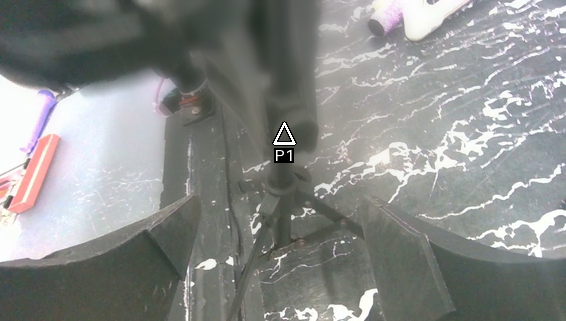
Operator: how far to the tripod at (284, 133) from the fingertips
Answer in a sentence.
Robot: Measured at the fingertips, my distance to the tripod at (284, 133) is 1.4 inches.
